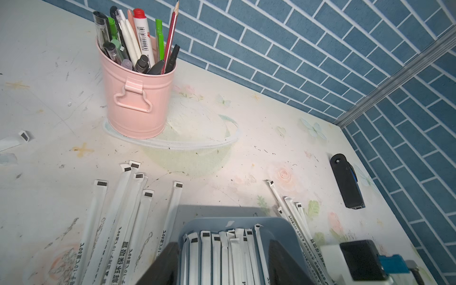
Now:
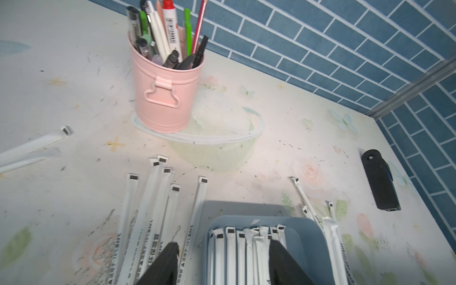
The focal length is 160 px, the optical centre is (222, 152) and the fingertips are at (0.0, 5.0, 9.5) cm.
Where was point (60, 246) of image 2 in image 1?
[9, 262]
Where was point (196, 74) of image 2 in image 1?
[168, 80]
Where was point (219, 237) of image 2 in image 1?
[194, 241]
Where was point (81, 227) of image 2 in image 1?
[37, 239]
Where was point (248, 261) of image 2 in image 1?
[223, 263]
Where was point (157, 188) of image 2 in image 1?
[127, 194]
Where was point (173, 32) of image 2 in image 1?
[144, 40]
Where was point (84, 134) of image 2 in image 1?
[47, 139]
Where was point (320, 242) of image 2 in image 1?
[294, 241]
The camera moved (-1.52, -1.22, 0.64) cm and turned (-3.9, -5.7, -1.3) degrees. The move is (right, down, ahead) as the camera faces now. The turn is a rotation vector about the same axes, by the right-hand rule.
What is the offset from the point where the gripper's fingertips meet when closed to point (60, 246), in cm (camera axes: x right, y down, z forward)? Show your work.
Match in image 1: (9, 262)
Lens distortion: small
Without the rotation = (9, 262) rotated by (3.9, 5.7, 1.3) degrees = (53, 232)
Disparity in y = 232 − 246 = -14 px
Pixels from centre = 232 − 152 = 80 px
Depth = (focal length × move down − pixels from centre × move ahead) / disparity = (160 × (-1.22) − 80 × 0.64) / (-14) = (-195.2 − 51.2) / (-14) = -246.4 / (-14) = 17.6 cm
Right of the camera ≈ -18.0 cm
Down from the camera ≈ 9.7 cm
From the fingertips = (right, down, depth) − fingertips = (-18.0, 9.7, 17.6) − (0.0, 5.0, 9.5) = (-18.0, 4.7, 8.1) cm
Between the fingers? no
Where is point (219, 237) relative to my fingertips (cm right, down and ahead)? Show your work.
Match in image 1: (194, 241)
Lens distortion: small
Without the rotation = (194, 241) rotated by (3.9, 5.7, 1.3) degrees = (209, 226)
Disparity in y = 226 − 237 = -11 px
Pixels from centre = 226 − 152 = 74 px
Depth = (focal length × move down − pixels from centre × move ahead) / disparity = (160 × (-1.22) − 74 × 0.64) / (-11) = (-195.2 − 47.36) / (-11) = -242.56 / (-11) = 22.1 cm
Right of the camera ≈ -0.4 cm
Down from the camera ≈ 10.9 cm
From the fingertips = (right, down, depth) − fingertips = (-0.4, 10.9, 22.1) − (0.0, 5.0, 9.5) = (-0.4, 5.9, 12.6) cm
Between the fingers? no
